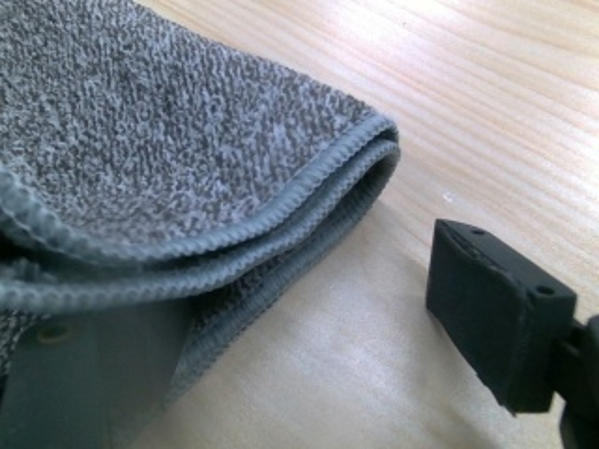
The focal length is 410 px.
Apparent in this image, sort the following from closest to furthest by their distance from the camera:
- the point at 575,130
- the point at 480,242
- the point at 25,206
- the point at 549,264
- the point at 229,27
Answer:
the point at 25,206
the point at 480,242
the point at 549,264
the point at 575,130
the point at 229,27

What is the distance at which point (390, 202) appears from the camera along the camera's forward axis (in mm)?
124

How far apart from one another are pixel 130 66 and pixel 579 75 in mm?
156

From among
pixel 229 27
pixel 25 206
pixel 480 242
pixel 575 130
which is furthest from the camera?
pixel 229 27

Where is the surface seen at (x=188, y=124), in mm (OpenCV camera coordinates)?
(-27, -24, 97)

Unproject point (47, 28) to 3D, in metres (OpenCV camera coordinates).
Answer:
(-0.077, -0.060, 0.119)

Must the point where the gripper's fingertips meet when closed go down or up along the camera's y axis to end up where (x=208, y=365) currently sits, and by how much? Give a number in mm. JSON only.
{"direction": "down", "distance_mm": 23}

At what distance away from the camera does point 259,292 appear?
88 mm

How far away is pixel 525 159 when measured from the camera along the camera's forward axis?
0.438 ft

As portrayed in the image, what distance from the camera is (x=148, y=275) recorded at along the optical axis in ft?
0.220

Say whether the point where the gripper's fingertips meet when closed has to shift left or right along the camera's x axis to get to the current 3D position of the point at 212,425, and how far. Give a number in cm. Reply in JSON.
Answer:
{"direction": "left", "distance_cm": 2.2}

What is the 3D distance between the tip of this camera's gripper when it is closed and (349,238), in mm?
13

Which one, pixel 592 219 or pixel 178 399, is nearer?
pixel 178 399

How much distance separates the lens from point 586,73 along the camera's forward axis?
0.155 metres

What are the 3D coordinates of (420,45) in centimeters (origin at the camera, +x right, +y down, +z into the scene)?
(4.7, -7.0, 16.2)

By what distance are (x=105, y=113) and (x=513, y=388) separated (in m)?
0.108

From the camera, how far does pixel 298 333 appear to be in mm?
103

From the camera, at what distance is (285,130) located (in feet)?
0.295

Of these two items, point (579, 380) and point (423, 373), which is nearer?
point (579, 380)

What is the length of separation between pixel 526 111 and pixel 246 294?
0.120 m

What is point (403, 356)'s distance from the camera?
3.97 inches

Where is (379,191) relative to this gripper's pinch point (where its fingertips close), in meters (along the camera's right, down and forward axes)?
(0.018, -0.017, -0.006)

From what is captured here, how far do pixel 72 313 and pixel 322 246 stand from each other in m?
0.061

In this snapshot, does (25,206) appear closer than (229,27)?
Yes

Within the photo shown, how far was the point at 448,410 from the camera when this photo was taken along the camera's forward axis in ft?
0.311

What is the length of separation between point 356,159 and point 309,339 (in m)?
0.046

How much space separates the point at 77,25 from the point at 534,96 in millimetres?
154
